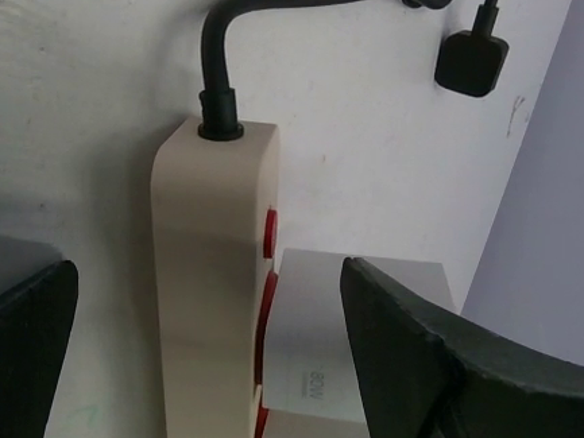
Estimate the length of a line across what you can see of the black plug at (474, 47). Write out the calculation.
Physical size ≈ 5.1 cm
Edges: (460, 92), (488, 7)
Apparent size = √((488 - 460)² + (92 - 7)²) = 89 px
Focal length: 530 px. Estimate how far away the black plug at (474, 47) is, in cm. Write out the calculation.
Distance = focal length · physical size / apparent size = 530 · 5.1 / 89 = 30.4 cm
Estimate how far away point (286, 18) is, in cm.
19.4
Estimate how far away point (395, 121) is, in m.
0.301
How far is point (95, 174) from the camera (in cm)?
14.8
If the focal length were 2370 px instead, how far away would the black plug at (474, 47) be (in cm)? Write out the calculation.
Distance = focal length · physical size / apparent size = 2370 · 5.1 / 89 = 135.8 cm
